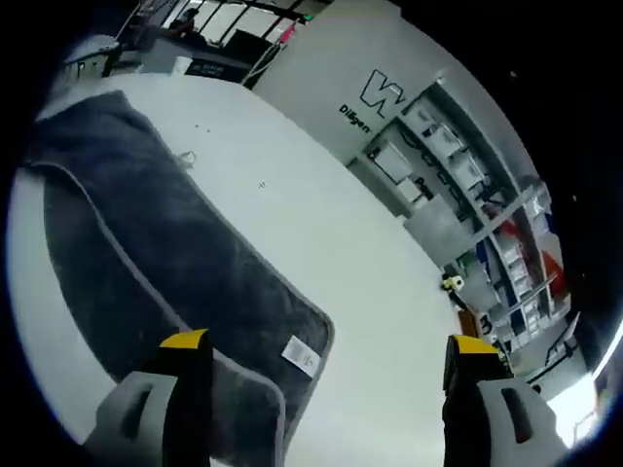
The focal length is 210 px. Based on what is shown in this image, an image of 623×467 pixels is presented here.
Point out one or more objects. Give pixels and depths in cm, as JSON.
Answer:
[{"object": "towel", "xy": [147, 264], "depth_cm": 15.4}, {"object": "small white label", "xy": [300, 355], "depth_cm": 21.4}]

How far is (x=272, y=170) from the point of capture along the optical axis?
439 mm

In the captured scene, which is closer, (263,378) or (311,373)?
(263,378)

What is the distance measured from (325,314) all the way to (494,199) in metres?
2.966

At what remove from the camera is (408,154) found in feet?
7.194

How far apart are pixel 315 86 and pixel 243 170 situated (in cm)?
247.9

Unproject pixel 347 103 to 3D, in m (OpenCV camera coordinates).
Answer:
(0.294, -1.699, 2.105)

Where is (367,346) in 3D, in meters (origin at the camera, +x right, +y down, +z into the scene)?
(0.072, 0.172, 0.299)

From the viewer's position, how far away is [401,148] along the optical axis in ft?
7.175

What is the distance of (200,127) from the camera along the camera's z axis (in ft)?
1.159

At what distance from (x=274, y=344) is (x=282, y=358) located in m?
0.018

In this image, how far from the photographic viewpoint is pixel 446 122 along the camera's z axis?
5.889ft

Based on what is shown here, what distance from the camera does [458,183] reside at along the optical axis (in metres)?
1.626

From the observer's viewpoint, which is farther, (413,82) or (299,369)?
(413,82)

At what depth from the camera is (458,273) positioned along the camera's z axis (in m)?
2.067

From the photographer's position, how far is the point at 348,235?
488 mm

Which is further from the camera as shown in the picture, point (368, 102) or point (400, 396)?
point (368, 102)

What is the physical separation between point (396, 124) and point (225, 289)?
2.561 m
